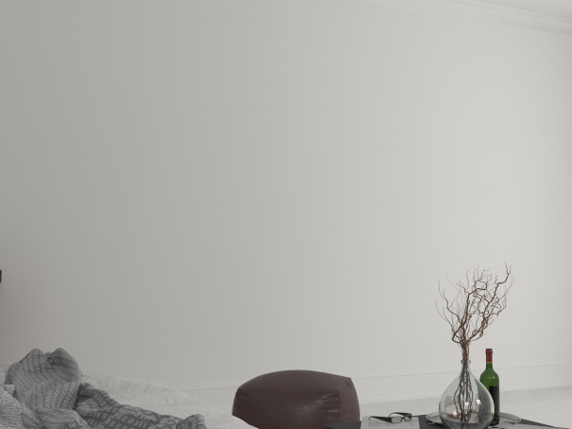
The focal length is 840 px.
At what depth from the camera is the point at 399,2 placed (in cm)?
619

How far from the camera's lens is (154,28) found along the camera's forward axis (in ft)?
17.8

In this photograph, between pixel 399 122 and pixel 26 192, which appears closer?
pixel 26 192

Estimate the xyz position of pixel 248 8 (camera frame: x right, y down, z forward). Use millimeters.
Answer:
(-256, -1400, 5704)

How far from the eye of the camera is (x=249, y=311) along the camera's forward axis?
5.60 metres

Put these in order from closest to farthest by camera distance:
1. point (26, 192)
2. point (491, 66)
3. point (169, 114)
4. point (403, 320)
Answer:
1. point (26, 192)
2. point (169, 114)
3. point (403, 320)
4. point (491, 66)

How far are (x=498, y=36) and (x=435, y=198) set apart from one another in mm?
1473

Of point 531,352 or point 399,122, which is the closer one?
point 399,122

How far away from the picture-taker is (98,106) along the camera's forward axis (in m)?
5.26

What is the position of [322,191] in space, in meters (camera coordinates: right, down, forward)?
(0.26, -0.16, 5.87)

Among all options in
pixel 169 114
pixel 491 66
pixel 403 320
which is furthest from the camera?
pixel 491 66

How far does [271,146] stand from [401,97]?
1132 millimetres

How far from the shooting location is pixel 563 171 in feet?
22.3

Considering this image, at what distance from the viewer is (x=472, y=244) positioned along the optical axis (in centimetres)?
638

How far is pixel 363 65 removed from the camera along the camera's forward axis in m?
6.06

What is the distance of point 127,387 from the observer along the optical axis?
311cm

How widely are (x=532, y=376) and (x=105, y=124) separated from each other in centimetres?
379

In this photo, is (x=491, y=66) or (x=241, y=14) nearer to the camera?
(x=241, y=14)

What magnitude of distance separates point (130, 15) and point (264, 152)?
1.23 metres

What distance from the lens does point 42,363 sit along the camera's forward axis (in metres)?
3.21

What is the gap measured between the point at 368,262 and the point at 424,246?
50cm

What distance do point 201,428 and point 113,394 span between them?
131 cm

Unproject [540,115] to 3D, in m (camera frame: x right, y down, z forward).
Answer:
(2.08, -0.81, 6.73)
